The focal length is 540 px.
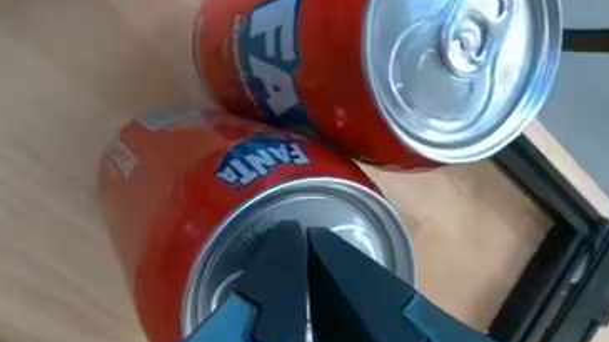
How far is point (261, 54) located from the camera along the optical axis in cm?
14.5

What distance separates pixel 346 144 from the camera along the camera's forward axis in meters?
0.130

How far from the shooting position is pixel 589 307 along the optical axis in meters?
0.404

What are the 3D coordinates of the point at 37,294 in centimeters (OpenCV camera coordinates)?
(-10.7, 4.9, 20.9)

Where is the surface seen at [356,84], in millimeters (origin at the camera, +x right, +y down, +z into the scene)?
(11, -18, 115)

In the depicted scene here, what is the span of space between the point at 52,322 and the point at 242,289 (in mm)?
176

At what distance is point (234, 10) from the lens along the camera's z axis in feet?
0.551

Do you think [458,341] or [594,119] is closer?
[458,341]

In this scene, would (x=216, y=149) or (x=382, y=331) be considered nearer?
(x=382, y=331)

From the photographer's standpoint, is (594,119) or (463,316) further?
(594,119)

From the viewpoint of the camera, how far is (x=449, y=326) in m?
0.067

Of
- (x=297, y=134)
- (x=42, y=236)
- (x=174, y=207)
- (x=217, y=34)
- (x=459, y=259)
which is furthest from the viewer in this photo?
(x=459, y=259)

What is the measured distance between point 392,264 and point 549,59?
6.3 centimetres

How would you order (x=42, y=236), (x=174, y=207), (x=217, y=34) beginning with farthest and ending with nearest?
(x=42, y=236), (x=217, y=34), (x=174, y=207)

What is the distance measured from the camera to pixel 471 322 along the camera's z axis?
1.263ft

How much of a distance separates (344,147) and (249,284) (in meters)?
0.063

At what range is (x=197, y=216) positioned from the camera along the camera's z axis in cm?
11.4

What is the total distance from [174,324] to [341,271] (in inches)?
1.87

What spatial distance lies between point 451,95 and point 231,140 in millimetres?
53

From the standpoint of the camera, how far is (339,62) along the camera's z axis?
116 mm

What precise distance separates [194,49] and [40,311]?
0.402ft

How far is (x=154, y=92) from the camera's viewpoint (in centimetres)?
21.3

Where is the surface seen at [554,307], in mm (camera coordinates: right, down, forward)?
(175, 96, 394)
